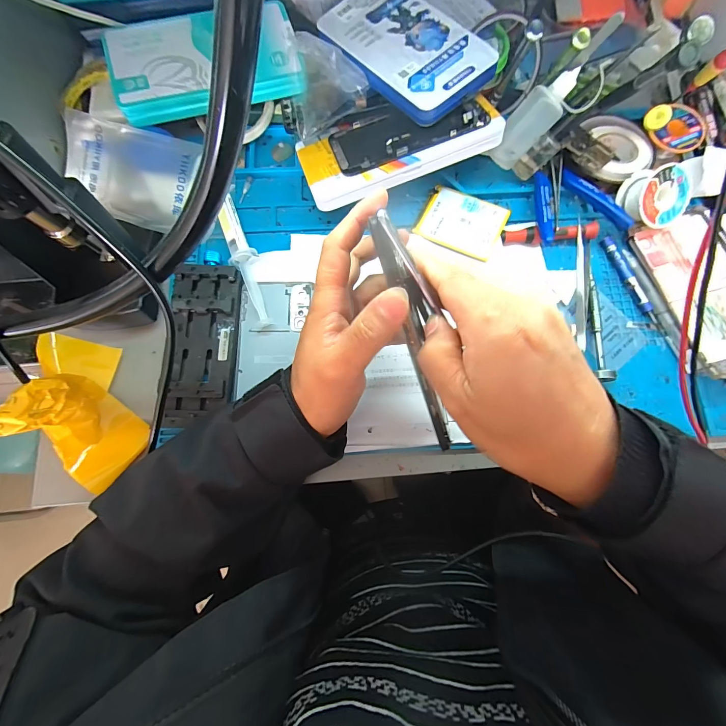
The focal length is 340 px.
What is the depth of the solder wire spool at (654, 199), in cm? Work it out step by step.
Edge pixels: (615, 196), (691, 196)
Physical span ~ 7.4 cm
Span in the image = 691 - 615 = 76 px
Distance = focal length * physical span / span in the image = 340 * 7.4 / 76 = 33.1 cm
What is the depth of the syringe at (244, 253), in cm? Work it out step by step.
Edge pixels: (221, 207), (271, 322)
Physical span ~ 12.2 cm
Span in the image = sqrt((271 - 221)**2 + (322 - 207)**2) = 125 px
Distance = focal length * physical span / span in the image = 340 * 12.2 / 125 = 33.2 cm
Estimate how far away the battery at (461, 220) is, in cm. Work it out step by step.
Edge pixels: (424, 208), (500, 238)
Physical span ~ 8.2 cm
Span in the image = sqrt((500 - 424)**2 + (238 - 208)**2) = 82 px
Distance = focal length * physical span / span in the image = 340 * 8.2 / 82 = 34.0 cm
